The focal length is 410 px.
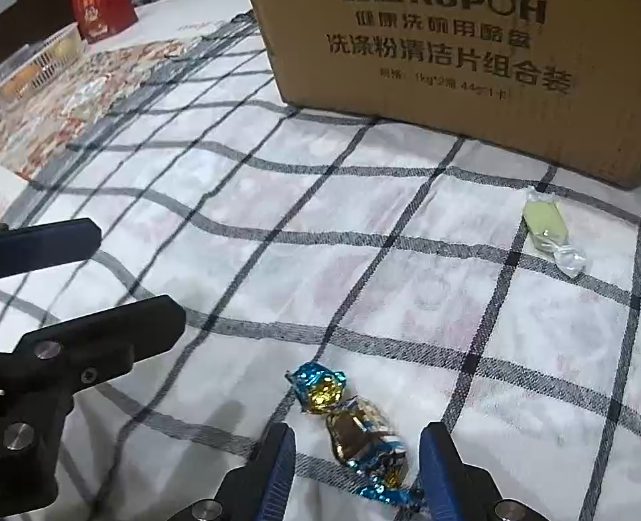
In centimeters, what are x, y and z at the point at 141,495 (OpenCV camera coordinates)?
(-7.8, 9.3, 13.8)

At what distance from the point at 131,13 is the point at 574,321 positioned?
3.248 feet

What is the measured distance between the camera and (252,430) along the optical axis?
0.146 metres

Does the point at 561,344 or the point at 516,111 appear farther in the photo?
the point at 516,111

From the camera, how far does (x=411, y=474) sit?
4.87 inches

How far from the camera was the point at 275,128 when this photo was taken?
269 mm

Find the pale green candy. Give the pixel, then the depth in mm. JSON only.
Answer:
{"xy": [551, 228], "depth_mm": 161}

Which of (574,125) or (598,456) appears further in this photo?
(574,125)

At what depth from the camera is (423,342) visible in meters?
0.153

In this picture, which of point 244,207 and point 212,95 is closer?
point 244,207

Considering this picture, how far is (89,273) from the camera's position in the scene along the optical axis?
9.00 inches

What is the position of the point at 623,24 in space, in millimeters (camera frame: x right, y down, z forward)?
(119, -106, 114)

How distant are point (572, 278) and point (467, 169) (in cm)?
8.2

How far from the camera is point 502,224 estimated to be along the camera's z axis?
0.179 metres

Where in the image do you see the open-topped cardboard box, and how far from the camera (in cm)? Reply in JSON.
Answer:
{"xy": [471, 32], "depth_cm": 16.5}

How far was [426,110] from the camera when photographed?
0.221 meters

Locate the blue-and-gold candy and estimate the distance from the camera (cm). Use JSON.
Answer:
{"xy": [355, 437], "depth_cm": 11.8}

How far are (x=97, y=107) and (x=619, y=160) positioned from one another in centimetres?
51.2

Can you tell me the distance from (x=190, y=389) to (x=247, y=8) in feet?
1.835

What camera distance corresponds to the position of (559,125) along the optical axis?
175mm
